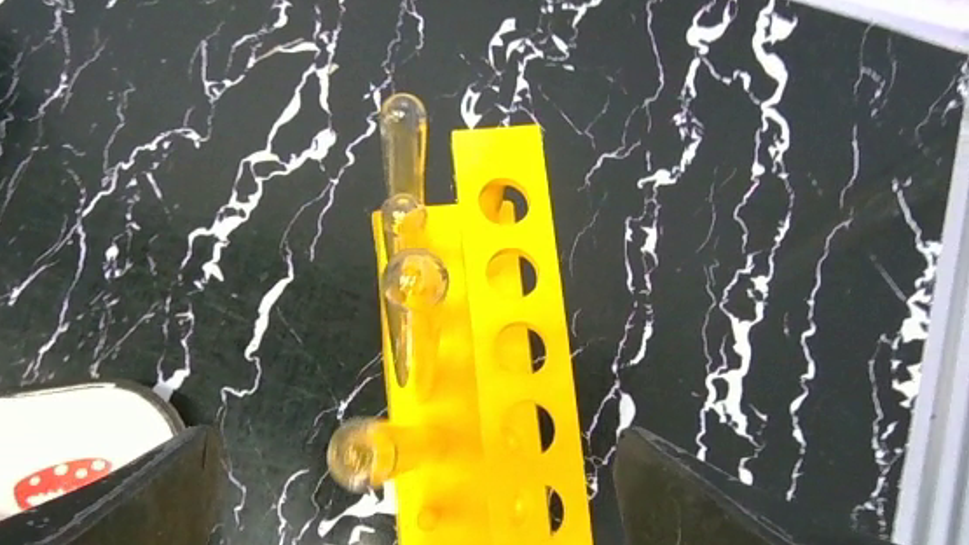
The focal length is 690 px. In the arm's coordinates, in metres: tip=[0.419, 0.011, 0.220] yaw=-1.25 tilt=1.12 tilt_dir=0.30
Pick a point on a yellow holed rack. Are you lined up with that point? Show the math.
Yellow holed rack: at (447, 372)
Spot straight below the gripper: (407, 490)
Error right in the picture ≈ 0.020 m
Error up in the picture ≈ 0.058 m
Picture right, in the arm's axes = (cos(yaw), sin(yaw)) = (cos(-1.25), sin(-1.25)) = (0.315, -0.949)
Picture up, in the arm's axes = (-sin(yaw), cos(yaw)) = (0.949, 0.315)
Move = error right · picture right + error up · picture up = 0.020 · (0.315, -0.949) + 0.058 · (0.949, 0.315) = (0.061, -0.001) m
New position = tip + move = (0.419, 0.011) + (0.061, -0.001) = (0.480, 0.010) m
Distance to move = √(0.061² + (-0.001)²) = 0.061 m
Lined up (within 0.02 m)? 0.061 ≥ 0.02, so no
